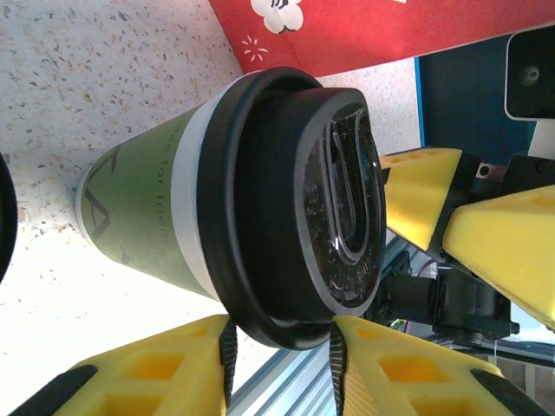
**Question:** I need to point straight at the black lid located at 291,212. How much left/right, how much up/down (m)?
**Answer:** right: 0.002, then up: 0.037

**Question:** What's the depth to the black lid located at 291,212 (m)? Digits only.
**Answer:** 0.076

